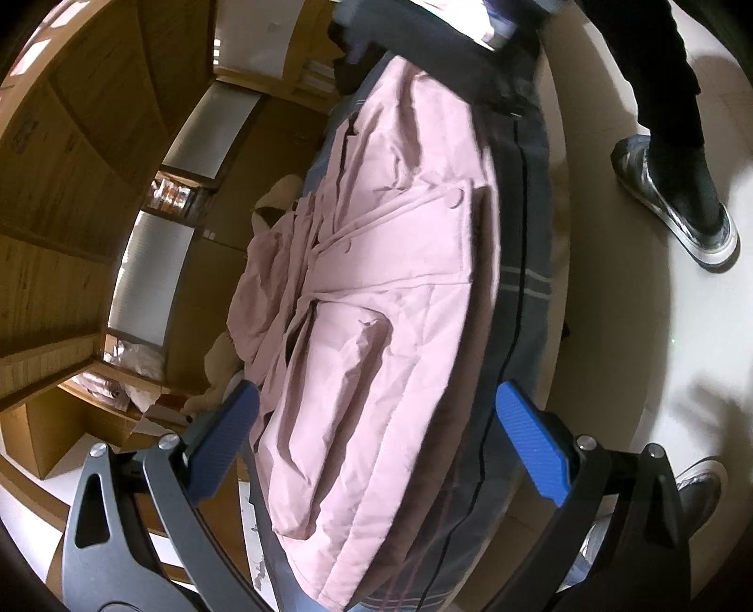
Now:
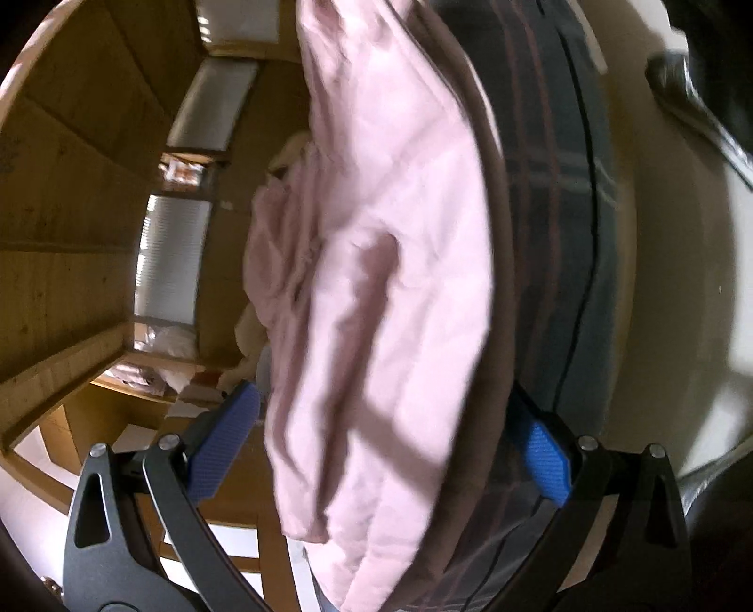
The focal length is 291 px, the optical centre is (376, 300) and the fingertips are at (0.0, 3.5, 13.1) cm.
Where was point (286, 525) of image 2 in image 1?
[276, 521]
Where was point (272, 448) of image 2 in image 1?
[276, 454]
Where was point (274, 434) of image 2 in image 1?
[280, 444]
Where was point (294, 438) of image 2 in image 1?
[301, 446]
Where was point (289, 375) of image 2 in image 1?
[288, 400]
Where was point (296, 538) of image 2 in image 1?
[285, 533]
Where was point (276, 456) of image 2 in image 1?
[281, 461]
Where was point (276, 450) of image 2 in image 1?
[281, 455]
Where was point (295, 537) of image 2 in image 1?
[284, 532]
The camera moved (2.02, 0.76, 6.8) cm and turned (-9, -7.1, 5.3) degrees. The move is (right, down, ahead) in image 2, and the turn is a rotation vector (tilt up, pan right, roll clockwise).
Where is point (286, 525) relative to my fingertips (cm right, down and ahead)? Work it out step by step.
Match in image 1: (276, 521)
Lens distortion: too large to triangulate
Depth by eye ~ 14.0 cm
Right of the camera ~ -5.9 cm
Down from the camera ~ 14.7 cm
From the fingertips = (right, down, depth) - fingertips = (-5.9, 14.7, 14.0) - (0.0, 3.5, 13.1) = (-5.9, 11.2, 0.9) cm
Would the fingertips close on that exact spot? no
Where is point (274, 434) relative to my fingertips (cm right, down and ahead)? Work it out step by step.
Match in image 1: (280, 444)
Lens distortion: noticeable, but triangulation still works here
With the camera's turn undone = (280, 444) rotated by (9, 7.1, -5.3) degrees = (334, 393)
Disparity in x = 334 - 274 = 60 px
Pixels from centre = 334 - 376 = -42 px
Depth = (focal length * move right - pixels from centre * move ahead) / disparity = (291 * 2.02 - (-42) * 6.8) / 60 = (587.82 - (-285.6)) / 60 = 873.42 / 60 = 14.6 cm
Right of the camera ~ -5.8 cm
Down from the camera ~ 7.7 cm
From the fingertips = (right, down, depth) - fingertips = (-5.8, 7.7, 14.6) - (0.0, 3.5, 13.1) = (-5.8, 4.2, 1.5) cm
Would the fingertips close on that exact spot? no
